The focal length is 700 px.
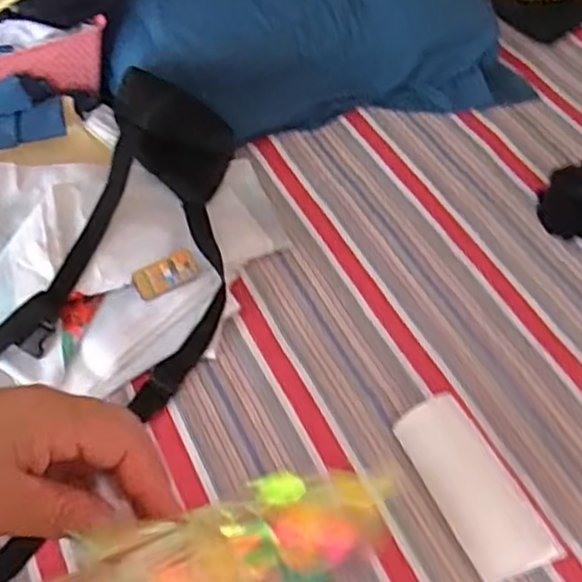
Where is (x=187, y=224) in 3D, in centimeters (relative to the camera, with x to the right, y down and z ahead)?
(-14.1, -9.1, 94.5)

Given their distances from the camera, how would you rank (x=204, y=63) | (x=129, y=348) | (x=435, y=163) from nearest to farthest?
(x=129, y=348) < (x=204, y=63) < (x=435, y=163)

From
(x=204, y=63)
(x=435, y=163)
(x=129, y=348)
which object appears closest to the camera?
(x=129, y=348)

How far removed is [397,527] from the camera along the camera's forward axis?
81.9 centimetres

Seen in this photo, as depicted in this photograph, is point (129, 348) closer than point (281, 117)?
Yes

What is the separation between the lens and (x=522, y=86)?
46.34 inches

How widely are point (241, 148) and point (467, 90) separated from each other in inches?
15.66

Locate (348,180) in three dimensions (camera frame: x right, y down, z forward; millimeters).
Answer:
(82, -170, 1073)

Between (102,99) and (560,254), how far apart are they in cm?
69.0

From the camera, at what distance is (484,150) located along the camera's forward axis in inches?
44.07

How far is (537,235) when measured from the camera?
3.514 ft

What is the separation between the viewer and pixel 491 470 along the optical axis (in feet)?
2.72

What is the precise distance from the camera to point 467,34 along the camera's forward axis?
1.13 metres

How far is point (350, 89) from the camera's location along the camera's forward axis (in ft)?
3.76

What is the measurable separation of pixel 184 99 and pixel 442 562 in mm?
610

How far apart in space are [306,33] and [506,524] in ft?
2.38

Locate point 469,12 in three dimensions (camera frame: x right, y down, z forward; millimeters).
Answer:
(280, -446, 1131)

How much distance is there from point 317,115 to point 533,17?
0.53 m

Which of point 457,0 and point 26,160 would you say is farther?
point 457,0

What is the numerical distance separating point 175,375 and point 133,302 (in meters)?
0.10

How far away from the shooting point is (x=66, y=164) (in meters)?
0.92

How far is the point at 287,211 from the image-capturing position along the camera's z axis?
1030 mm
